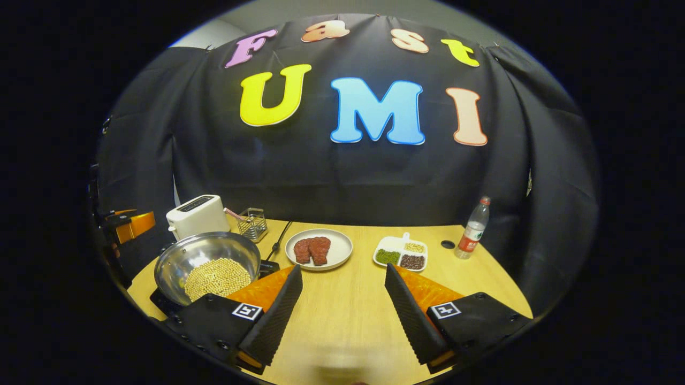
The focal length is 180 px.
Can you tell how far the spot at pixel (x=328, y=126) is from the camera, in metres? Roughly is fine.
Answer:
Approximately 0.60 m.
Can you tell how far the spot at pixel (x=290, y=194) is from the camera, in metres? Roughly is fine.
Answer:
Approximately 0.70 m.
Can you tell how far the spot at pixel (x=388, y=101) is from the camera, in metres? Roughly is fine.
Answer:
Approximately 0.54 m.
